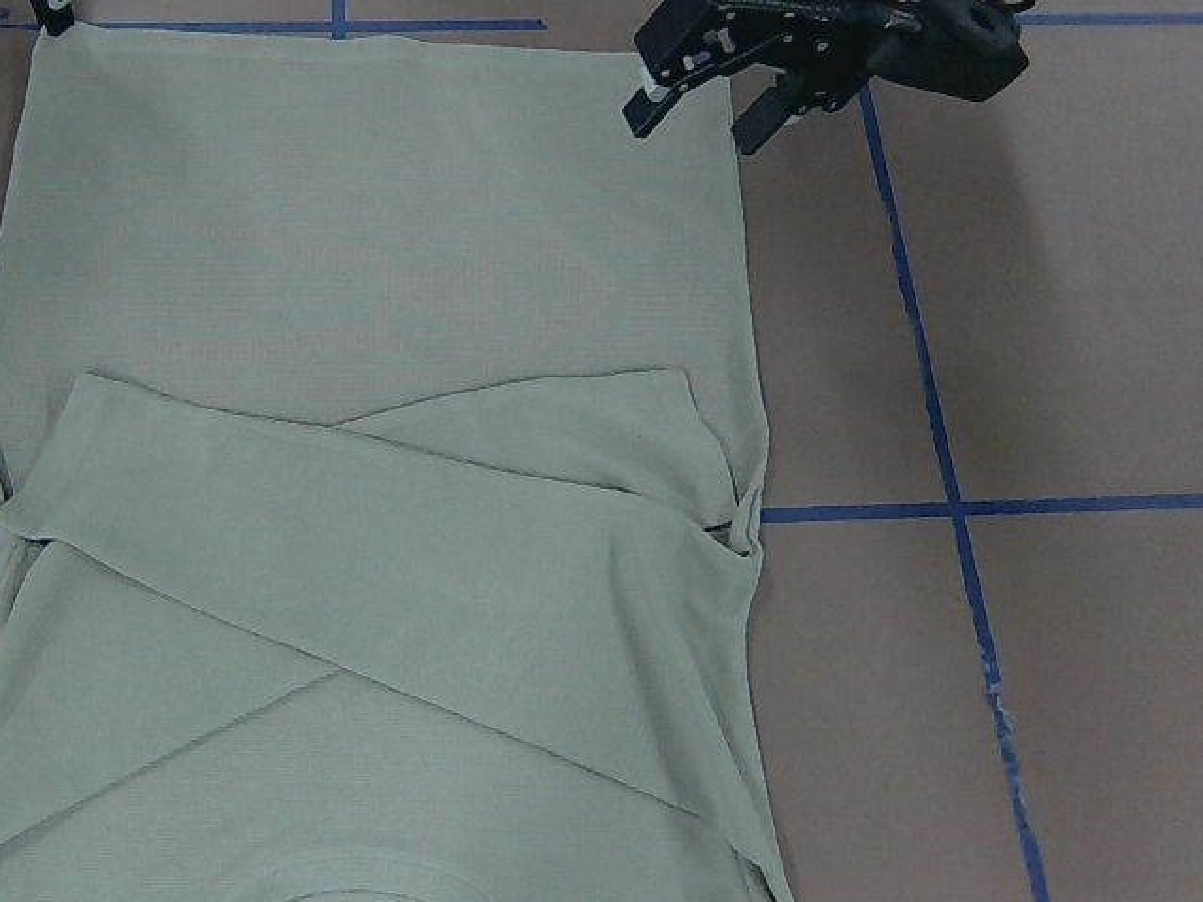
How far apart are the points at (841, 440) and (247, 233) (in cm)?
43.2
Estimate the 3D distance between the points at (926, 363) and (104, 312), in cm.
56.7
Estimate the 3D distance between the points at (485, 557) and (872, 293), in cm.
34.2
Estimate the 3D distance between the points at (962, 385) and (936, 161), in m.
0.184
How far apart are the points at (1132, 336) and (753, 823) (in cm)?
45.5
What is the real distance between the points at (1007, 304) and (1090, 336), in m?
0.061
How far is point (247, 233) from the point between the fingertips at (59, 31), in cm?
21.6
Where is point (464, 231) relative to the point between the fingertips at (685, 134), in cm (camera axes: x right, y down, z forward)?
-12.2, 3.7, 18.4
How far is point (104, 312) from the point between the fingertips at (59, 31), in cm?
22.9
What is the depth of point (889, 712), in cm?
80.4
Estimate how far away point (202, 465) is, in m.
0.834
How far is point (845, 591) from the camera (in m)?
0.831
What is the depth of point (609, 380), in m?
0.877
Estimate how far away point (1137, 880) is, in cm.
76.4
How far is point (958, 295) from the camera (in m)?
0.925
